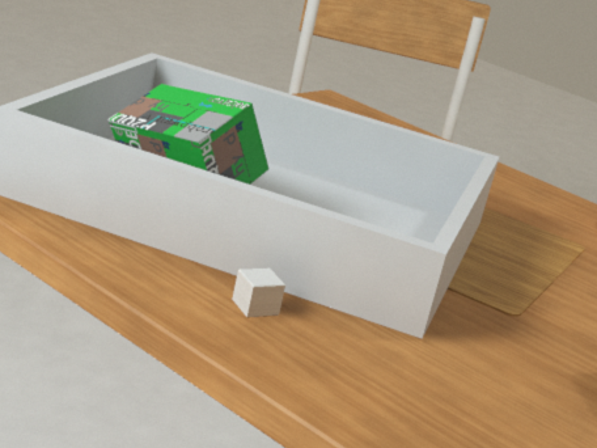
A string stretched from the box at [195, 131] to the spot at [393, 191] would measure 0.284 meters.
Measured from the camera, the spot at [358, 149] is 1.081 meters away.
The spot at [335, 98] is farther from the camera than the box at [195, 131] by 0.537 meters.
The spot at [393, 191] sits 1.083 meters from the camera.
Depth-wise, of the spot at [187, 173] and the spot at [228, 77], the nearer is the spot at [187, 173].
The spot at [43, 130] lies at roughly 0.859 meters from the camera.
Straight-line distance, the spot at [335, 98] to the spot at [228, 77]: 0.331 meters.
